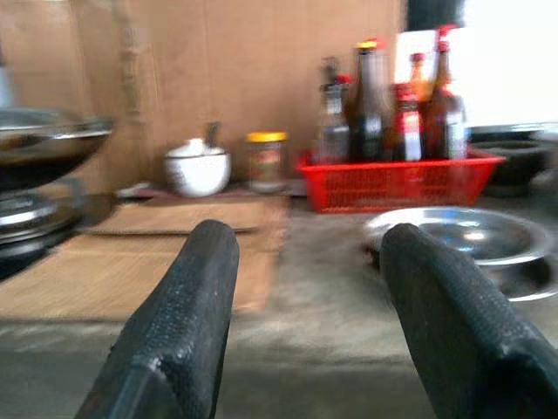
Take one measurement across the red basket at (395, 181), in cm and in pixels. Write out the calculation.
Actual size ~ 27.2 cm
Endpoints: (307, 183), (488, 179)
Size in pixels = sqrt((488 - 307)**2 + (183 - 179)**2) = 181 px
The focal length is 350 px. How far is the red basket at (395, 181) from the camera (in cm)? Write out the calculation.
Depth = focal length * actual size / size in pixels = 350 * 27.2 / 181 = 52.6 cm
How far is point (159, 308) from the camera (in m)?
0.062
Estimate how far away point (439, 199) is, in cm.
56.1
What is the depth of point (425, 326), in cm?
7.5
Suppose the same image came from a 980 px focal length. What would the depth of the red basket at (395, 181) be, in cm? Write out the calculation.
Depth = focal length * actual size / size in pixels = 980 * 27.2 / 181 = 147.3 cm
